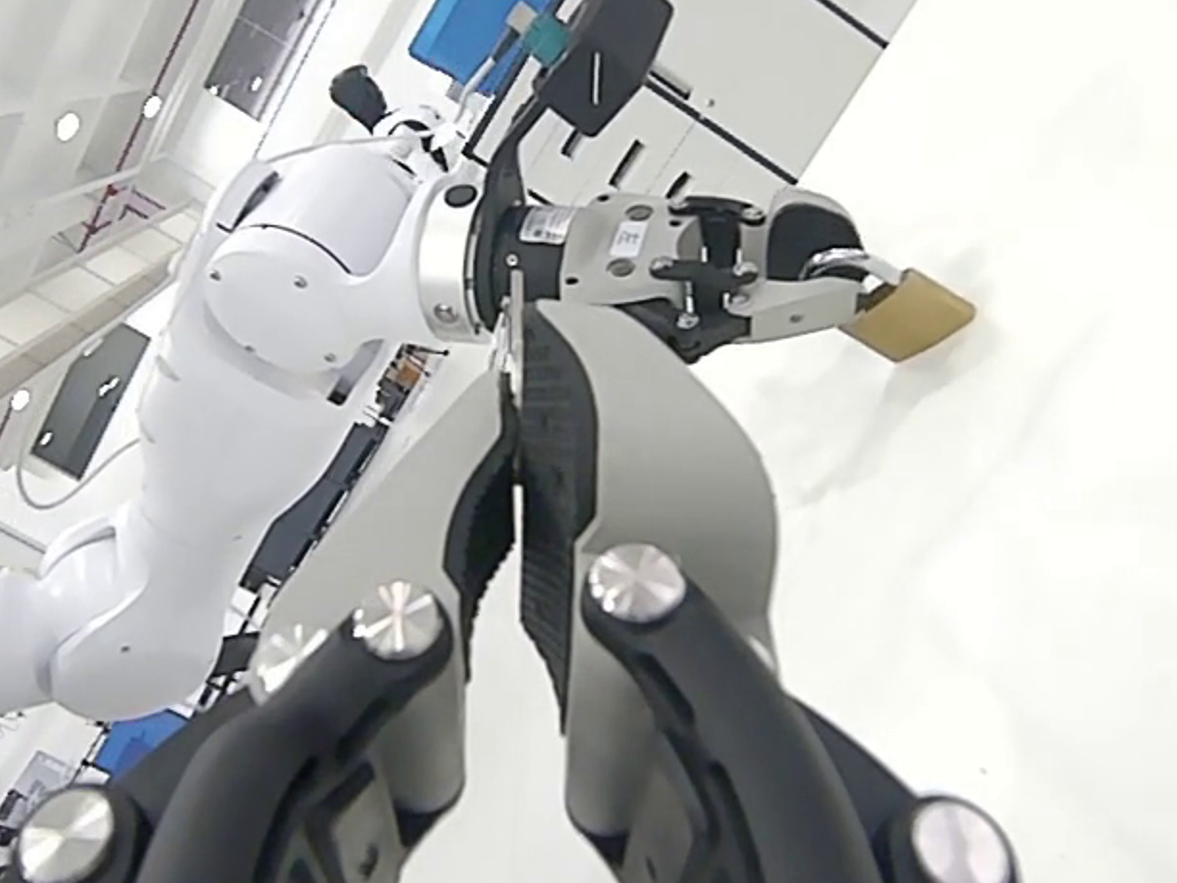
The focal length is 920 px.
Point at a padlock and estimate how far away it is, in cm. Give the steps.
Location: (916, 310)
Endpoints: (874, 350), (946, 289)
Span in the image = √((946 − 874)² + (350 − 289)²) = 94 px
Physical span ≈ 3.7 cm
Depth = focal length × physical span / span in the image = 920 × 3.7 / 94 = 36.2 cm
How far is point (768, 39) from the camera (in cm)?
182.5
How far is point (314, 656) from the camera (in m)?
0.08
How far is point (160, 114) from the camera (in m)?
6.21
